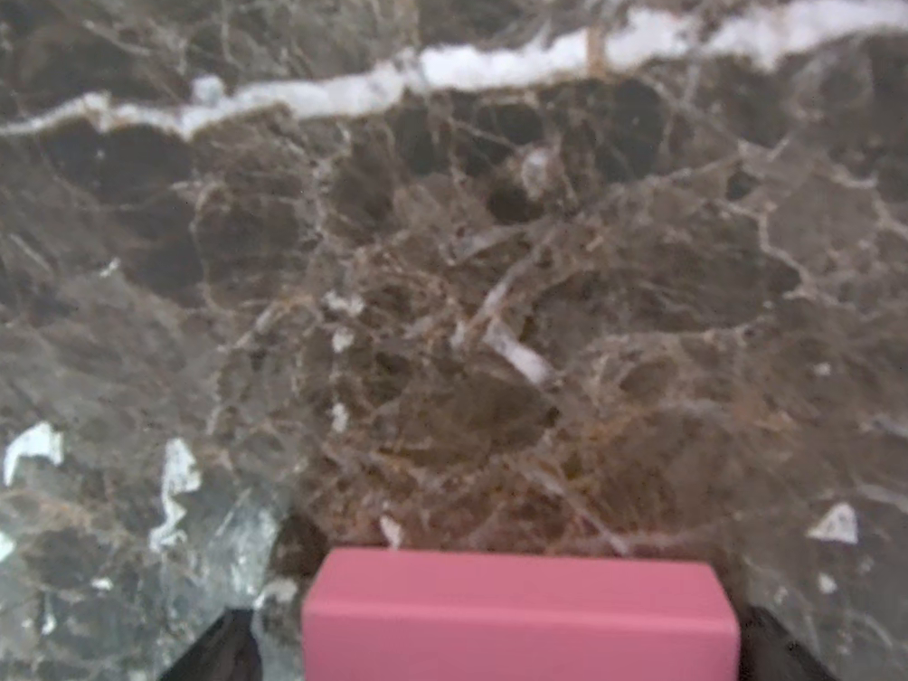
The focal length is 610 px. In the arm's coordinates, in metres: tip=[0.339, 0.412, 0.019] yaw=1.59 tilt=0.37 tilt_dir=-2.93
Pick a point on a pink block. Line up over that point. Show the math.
Pink block: pixel (510, 679)
Spot straight below the gripper: (493, 646)
Offset right in the picture ≈ 0.003 m
Offset up in the picture ≈ 0.003 m
Picture right, in the arm's axes = (cos(yaw), sin(yaw)) = (cos(1.59), sin(1.59)) = (-0.019, 1.000)
Picture up, in the arm's axes = (-sin(yaw), cos(yaw)) = (-1.000, -0.019)
Move = offset right × picture right + offset up × picture up = 0.003 × (-0.019, 1.000) + 0.003 × (-1.000, -0.019) = (-0.003, 0.003) m
New position = tip + move = (0.339, 0.412) + (-0.003, 0.003) = (0.336, 0.415) m
Distance to move = √((-0.003)² + 0.003²) = 0.004 m
Lined up before moving (within 0.02 m)? 0.004 < 0.02, so yes
